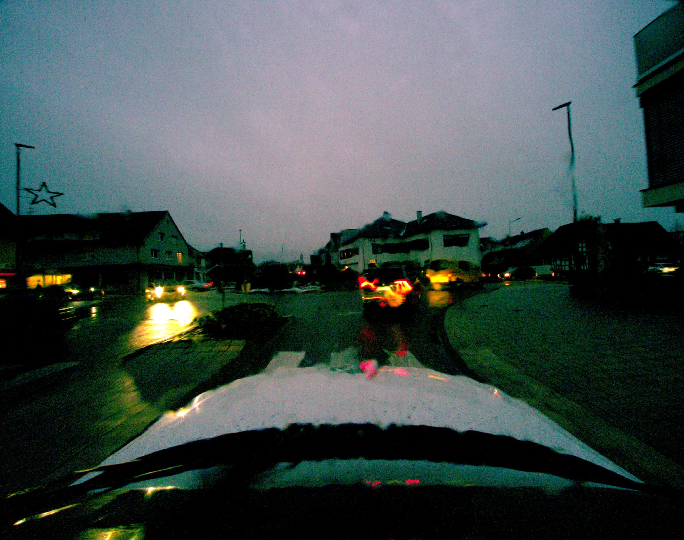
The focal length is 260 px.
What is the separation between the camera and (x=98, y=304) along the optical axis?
28045 mm

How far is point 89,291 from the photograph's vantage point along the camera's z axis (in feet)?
90.6

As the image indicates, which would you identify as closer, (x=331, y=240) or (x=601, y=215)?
(x=601, y=215)

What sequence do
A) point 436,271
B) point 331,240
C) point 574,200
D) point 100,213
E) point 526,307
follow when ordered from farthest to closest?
point 331,240
point 100,213
point 436,271
point 574,200
point 526,307

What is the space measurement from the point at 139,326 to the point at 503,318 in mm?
10420

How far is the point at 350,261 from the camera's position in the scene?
48293mm

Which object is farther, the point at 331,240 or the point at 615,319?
the point at 331,240

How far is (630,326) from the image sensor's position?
503 cm

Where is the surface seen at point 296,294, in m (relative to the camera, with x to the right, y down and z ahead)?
(-3.17, 1.60, 16.09)

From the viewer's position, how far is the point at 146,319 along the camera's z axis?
30.2ft

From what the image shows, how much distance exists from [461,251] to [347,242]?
64.3 feet

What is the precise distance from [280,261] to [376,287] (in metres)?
13.1

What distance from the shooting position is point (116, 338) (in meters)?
6.41

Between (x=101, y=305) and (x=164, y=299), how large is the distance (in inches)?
779

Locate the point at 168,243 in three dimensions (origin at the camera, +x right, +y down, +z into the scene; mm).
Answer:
(-28670, -3982, 41221)

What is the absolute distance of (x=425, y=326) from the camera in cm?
685

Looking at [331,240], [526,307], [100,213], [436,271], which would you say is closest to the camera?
[526,307]

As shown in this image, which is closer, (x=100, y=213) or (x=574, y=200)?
(x=574, y=200)

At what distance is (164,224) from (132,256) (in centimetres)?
690

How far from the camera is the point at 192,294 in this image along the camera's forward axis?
16.9m

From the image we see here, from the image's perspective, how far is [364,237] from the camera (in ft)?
138

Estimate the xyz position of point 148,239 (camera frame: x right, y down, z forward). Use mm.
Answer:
(-28542, -4155, 36908)

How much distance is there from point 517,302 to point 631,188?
4.42 meters
